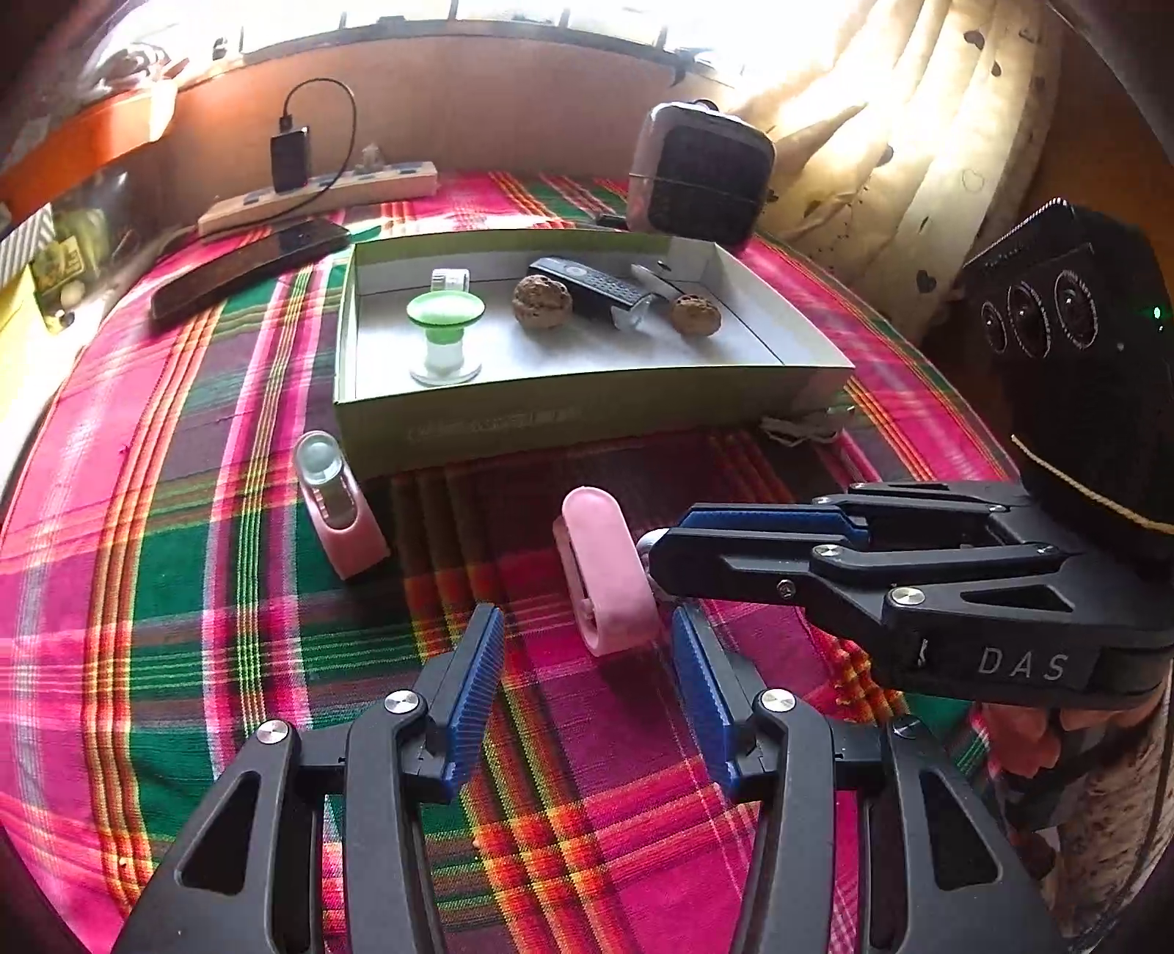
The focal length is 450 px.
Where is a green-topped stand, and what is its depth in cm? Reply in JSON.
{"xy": [444, 338], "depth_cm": 17.2}
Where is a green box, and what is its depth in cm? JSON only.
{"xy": [557, 418], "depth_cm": 15.9}
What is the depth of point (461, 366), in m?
0.19
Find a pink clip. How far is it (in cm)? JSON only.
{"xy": [604, 579], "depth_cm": 12.0}
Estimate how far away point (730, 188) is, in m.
0.30
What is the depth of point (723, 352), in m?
0.24
